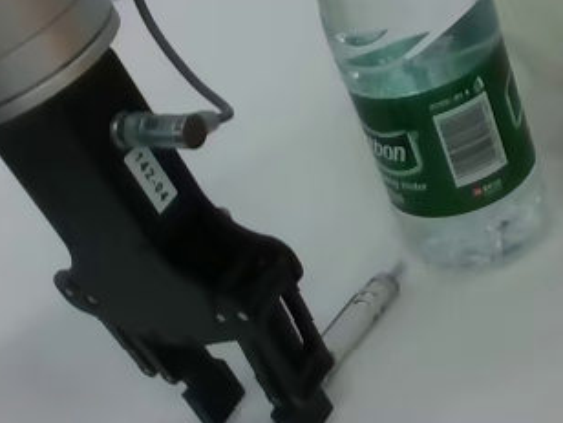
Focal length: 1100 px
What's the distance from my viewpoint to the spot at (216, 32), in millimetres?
Somewhere near 730 mm.
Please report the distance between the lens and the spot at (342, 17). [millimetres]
Roughly 379 mm from the viewpoint.
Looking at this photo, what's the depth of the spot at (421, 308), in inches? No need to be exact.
Depth: 17 in.
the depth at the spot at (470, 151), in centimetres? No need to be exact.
40 cm, roughly.
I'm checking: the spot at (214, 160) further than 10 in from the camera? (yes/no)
Yes.
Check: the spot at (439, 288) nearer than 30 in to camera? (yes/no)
Yes.
